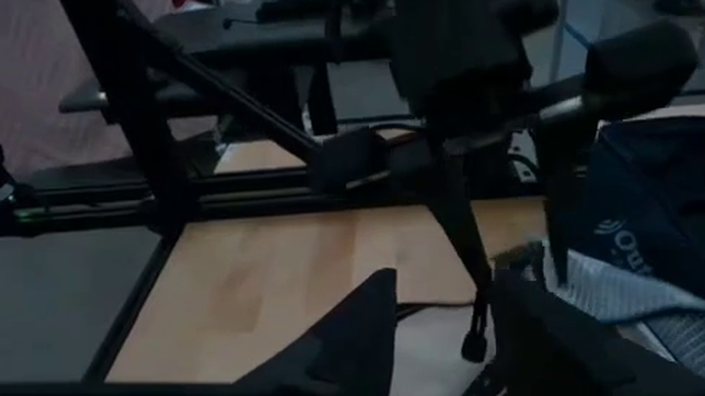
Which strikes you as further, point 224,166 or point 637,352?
point 224,166

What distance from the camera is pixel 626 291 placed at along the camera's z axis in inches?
11.80

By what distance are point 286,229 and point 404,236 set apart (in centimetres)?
13.4

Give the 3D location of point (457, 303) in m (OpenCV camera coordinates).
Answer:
(0.094, 0.094, 0.408)

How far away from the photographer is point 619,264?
1.091 ft

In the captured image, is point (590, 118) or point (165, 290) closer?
point (590, 118)

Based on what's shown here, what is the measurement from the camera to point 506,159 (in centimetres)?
51.7

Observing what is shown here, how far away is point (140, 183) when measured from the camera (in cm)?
60.0

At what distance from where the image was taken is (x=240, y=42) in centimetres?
82.9

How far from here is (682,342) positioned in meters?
0.27

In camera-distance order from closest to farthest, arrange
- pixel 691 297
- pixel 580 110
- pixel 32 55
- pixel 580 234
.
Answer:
pixel 580 110, pixel 691 297, pixel 580 234, pixel 32 55

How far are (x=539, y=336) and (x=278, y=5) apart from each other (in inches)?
35.40

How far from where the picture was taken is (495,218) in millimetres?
491

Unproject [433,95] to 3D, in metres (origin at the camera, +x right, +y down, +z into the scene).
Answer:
(0.037, -0.046, 0.208)

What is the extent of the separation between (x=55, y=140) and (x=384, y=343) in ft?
8.40

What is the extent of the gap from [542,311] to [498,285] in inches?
0.80

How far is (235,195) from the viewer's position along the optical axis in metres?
0.57

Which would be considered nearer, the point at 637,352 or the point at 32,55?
the point at 637,352

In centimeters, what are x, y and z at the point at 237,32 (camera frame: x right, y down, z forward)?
(-20.6, -29.9, 87.3)

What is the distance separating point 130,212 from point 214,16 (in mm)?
552

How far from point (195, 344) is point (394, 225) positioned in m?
0.23

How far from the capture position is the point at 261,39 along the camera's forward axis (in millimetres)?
820

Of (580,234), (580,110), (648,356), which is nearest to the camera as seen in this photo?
(648,356)
